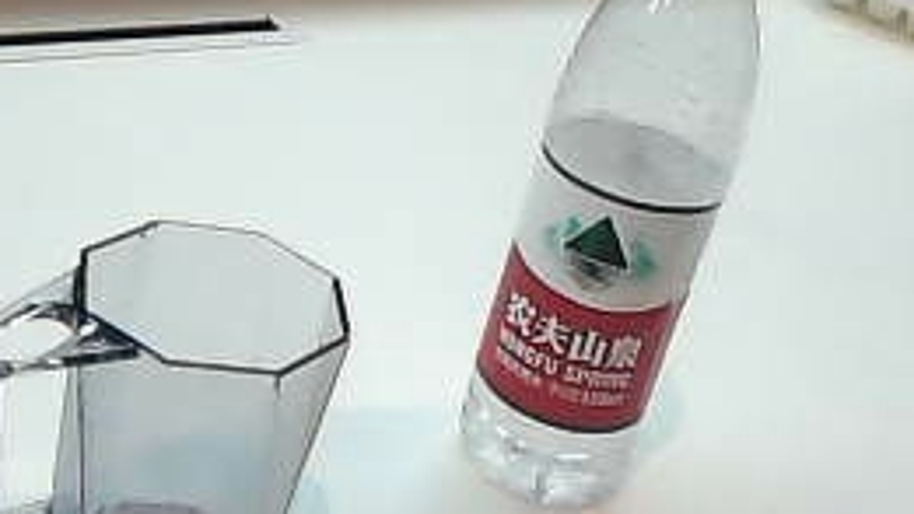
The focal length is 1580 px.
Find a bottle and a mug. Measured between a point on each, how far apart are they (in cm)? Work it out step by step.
Bottle: pixel (656, 85), depth ≈ 49.7 cm
Mug: pixel (204, 340), depth ≈ 48.2 cm
Gap across the image ≈ 16.0 cm
Depth gap = 49.7 - 48.2 = 1.5 cm
Distance = √(gap across the image² + depth gap²) = √(16.0² + 1.5²) = 16.1 cm
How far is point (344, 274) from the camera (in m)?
0.694
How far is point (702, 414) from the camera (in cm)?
65.3
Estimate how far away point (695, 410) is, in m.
0.655
